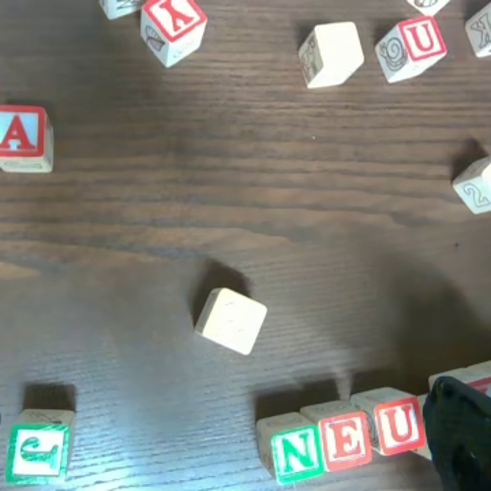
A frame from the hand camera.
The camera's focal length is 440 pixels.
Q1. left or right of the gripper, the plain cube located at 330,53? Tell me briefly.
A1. Hmm, right.

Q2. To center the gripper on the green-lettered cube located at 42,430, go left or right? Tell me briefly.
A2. The green-lettered cube located at 42,430? left.

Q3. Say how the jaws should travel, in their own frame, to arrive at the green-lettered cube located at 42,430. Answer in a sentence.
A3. The gripper should go 8.6 cm left, 11.6 cm down and 9.4 cm forward.

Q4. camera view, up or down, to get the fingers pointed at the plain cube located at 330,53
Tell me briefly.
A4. In the picture, up.

